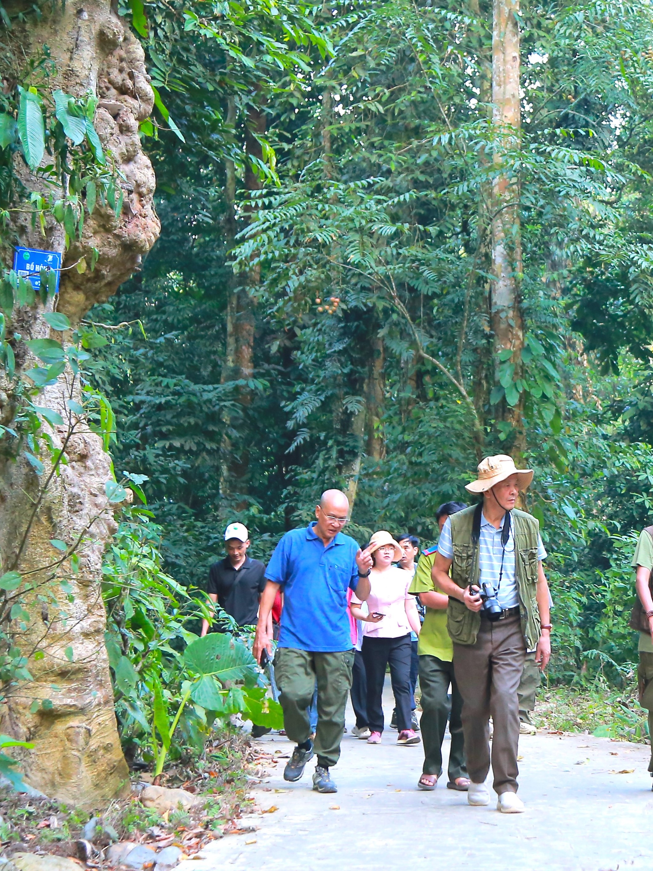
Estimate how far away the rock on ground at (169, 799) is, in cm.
697.3
